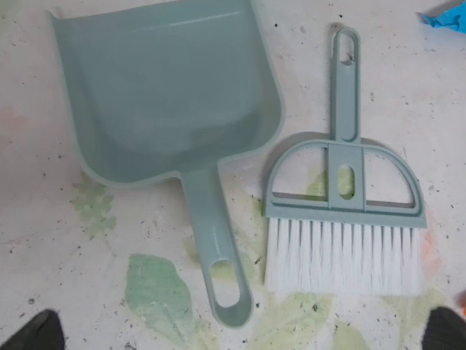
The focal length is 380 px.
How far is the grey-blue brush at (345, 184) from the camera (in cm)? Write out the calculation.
Actual size ≈ 16.6 cm
Edge pixels: (343, 292), (350, 29)
Apparent size = √((350 − 343)² + (292 − 29)²) = 263 px
Distance from the camera = focal length × actual size / apparent size = 380 × 16.6 / 263 = 24.0 cm
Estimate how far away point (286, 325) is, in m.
0.22
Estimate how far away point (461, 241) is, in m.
0.26
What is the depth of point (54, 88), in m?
0.23
